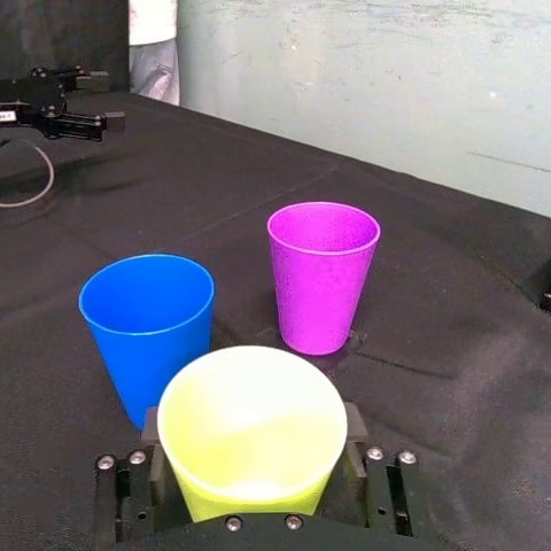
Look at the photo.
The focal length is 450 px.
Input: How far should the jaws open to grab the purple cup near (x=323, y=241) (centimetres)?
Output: about 5.2 cm
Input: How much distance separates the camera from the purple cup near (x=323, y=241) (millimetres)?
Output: about 302 mm
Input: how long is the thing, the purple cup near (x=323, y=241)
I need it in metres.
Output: about 0.095 m
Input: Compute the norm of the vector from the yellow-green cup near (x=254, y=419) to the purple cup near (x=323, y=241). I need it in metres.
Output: about 0.155 m
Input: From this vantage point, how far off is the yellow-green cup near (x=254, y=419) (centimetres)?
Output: about 18.3 cm
